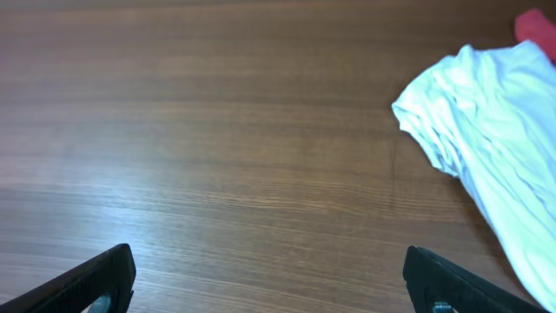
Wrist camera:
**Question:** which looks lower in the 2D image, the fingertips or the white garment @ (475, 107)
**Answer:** the fingertips

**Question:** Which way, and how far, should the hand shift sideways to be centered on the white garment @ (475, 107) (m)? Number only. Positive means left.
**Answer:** -0.247

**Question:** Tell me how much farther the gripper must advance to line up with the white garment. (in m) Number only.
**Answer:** 0.271

